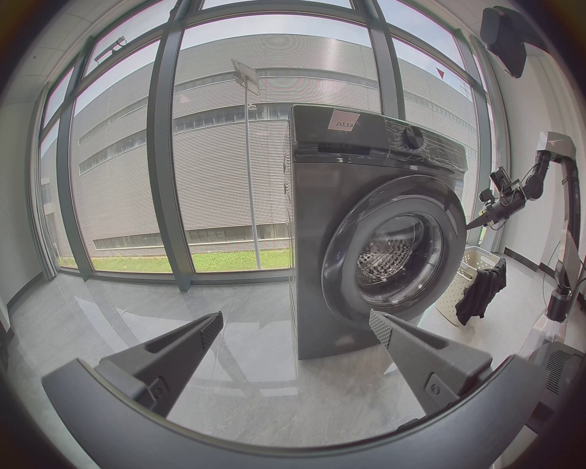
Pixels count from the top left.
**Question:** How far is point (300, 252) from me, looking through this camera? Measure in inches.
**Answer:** about 14.4 inches

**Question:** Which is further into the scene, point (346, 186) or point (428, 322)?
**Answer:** point (428, 322)

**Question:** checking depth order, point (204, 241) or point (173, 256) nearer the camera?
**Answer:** point (173, 256)

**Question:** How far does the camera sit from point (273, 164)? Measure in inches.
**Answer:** about 35.4 inches

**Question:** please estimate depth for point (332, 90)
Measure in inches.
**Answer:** about 29.7 inches

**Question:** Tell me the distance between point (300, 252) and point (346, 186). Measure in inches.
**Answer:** about 7.1 inches

